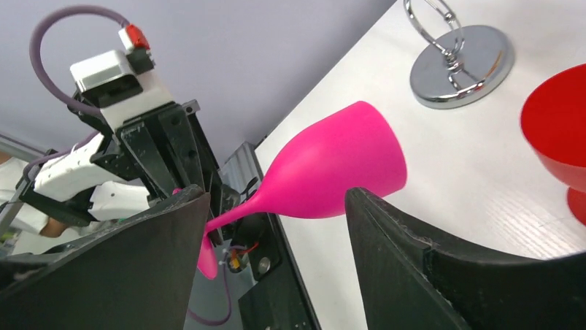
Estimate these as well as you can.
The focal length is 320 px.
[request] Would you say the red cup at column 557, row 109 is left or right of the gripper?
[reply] Easy: right.
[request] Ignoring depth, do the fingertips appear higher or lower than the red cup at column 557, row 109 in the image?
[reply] The fingertips are lower in the image.
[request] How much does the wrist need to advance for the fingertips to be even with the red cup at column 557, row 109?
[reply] It's 99 millimeters.
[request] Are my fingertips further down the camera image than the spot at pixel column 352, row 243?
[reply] No.
